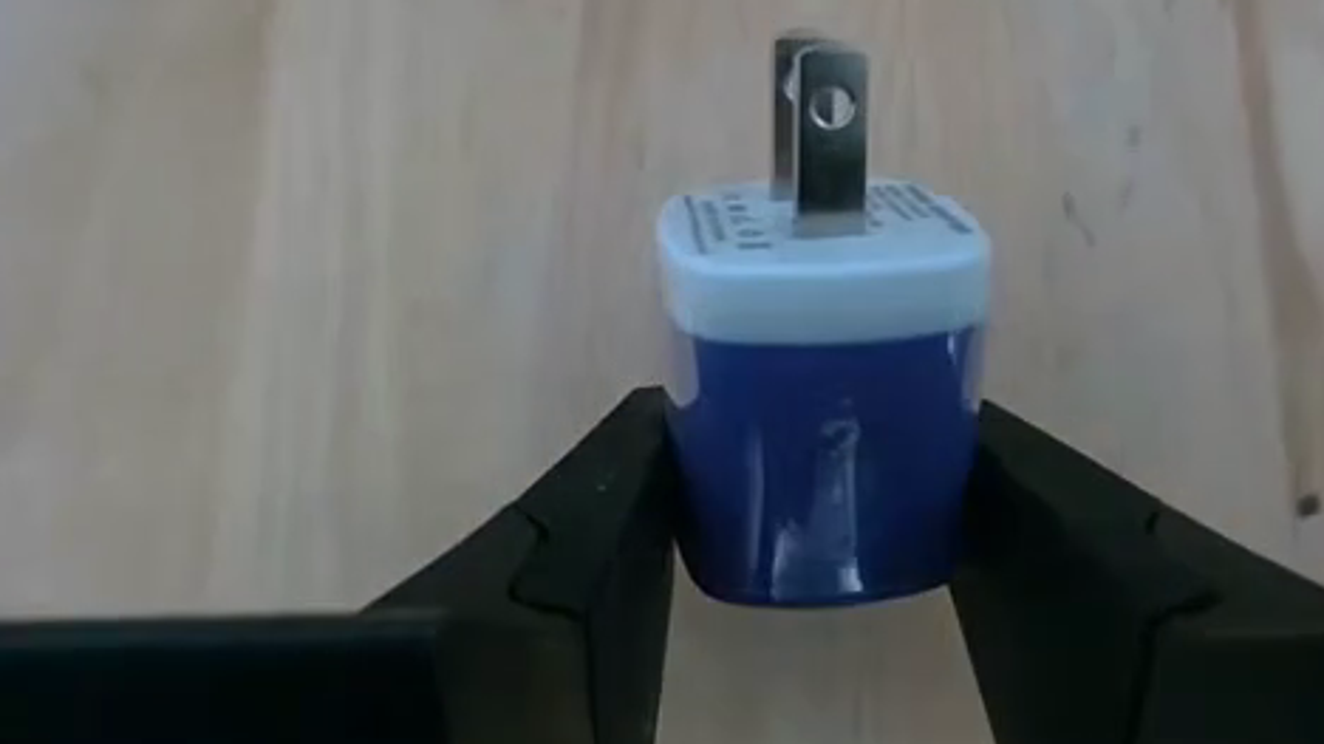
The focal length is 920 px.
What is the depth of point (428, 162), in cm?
12.7
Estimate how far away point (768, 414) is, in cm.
8.0
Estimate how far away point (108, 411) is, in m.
0.121
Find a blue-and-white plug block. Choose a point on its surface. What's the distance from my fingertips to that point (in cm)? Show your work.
Where the fingertips would meet: pixel (799, 423), depth ≈ 11.0 cm
Blue-and-white plug block: pixel (824, 264), depth ≈ 7.8 cm
Forward = object depth - fingertip depth = 7.8 - 11.0 = -3.2 cm
Right of the fingertips ≈ -0.1 cm
Down from the fingertips ≈ -1.9 cm
Total distance = sqrt(forward^2 + right^2 + down^2) = sqrt((-3.2)^2 + (-0.1)^2 + (-1.9)^2) = 3.7 cm
